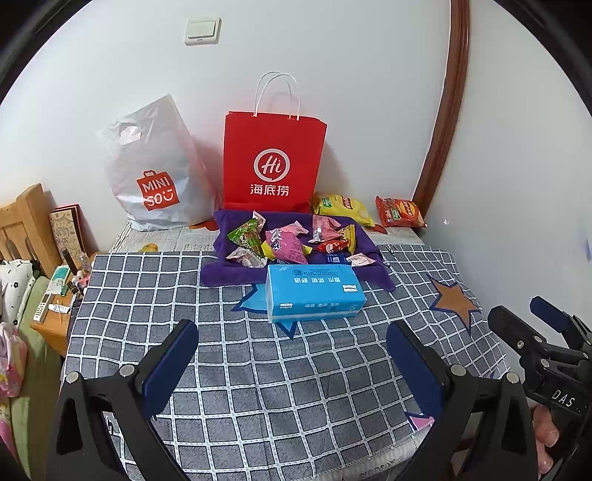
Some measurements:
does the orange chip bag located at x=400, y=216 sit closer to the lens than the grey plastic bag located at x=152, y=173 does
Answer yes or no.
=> No.
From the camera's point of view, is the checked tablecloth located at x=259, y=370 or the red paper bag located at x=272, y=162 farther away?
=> The red paper bag.
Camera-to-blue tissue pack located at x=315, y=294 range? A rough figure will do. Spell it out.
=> Thirty-five centimetres.
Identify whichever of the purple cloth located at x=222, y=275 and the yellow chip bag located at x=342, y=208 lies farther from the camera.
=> The yellow chip bag.
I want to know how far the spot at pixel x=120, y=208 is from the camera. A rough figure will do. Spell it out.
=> Fifty-eight centimetres.
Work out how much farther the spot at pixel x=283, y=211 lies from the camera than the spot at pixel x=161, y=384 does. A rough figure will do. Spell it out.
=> Fifty-two centimetres.
